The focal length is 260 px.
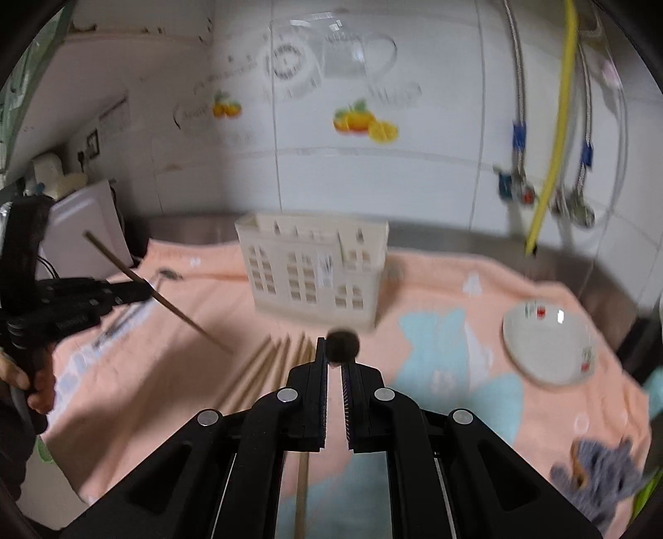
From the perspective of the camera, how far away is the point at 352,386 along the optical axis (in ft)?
0.272

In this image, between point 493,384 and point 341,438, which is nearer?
point 341,438

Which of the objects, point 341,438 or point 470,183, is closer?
point 341,438

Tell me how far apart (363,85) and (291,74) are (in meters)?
0.117

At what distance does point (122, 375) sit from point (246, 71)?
1.710 ft

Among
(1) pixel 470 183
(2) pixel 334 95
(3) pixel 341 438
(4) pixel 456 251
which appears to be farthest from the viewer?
(4) pixel 456 251

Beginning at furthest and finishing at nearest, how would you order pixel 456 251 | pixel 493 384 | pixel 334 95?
pixel 456 251
pixel 334 95
pixel 493 384

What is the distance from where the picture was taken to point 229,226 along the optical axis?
45.4cm

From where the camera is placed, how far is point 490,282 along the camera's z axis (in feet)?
1.227

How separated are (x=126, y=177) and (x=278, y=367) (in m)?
0.636

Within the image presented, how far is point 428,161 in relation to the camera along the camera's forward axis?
338 millimetres

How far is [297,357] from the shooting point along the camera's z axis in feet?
1.044

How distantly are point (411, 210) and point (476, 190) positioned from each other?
11.5cm

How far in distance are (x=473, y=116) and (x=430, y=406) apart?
0.400m

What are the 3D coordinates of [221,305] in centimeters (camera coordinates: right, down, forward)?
(-18.4, 4.0, 40.2)

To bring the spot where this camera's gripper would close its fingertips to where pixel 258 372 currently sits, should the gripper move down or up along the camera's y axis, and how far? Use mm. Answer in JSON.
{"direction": "down", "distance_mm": 77}

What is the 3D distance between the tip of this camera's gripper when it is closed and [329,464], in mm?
158

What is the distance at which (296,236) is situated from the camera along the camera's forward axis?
28.9cm

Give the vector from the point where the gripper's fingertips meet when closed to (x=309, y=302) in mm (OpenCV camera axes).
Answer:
(-30, -9, 213)

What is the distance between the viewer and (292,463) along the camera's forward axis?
0.662ft

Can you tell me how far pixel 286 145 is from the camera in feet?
1.225

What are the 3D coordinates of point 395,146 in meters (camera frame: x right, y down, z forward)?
(0.097, -0.204, 0.338)

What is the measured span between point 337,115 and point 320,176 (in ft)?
0.347

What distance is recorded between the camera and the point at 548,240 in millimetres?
335

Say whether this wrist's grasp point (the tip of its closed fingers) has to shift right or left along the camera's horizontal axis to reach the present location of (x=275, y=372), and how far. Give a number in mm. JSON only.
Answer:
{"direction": "left", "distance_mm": 69}

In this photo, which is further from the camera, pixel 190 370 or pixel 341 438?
pixel 190 370

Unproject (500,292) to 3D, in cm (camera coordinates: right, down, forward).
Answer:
(29.3, 1.8, 37.0)
